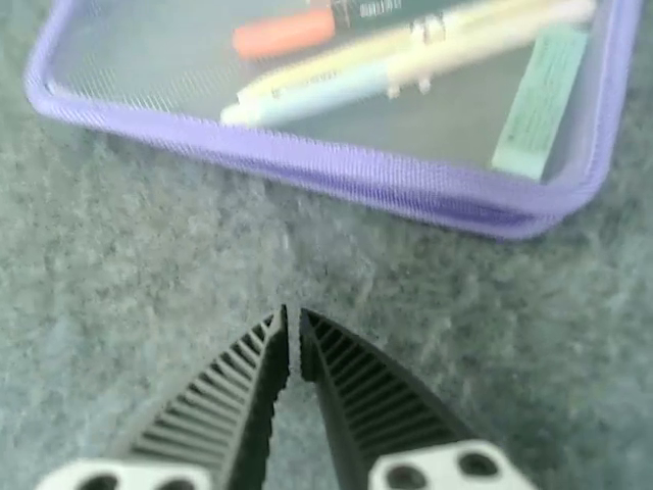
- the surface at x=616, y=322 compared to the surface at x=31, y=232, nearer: The surface at x=616, y=322
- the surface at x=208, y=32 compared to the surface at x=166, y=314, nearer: The surface at x=166, y=314
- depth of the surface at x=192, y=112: 7 in
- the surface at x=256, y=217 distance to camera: 7 in
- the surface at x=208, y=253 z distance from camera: 7 in
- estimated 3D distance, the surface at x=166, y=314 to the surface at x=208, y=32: 5 in
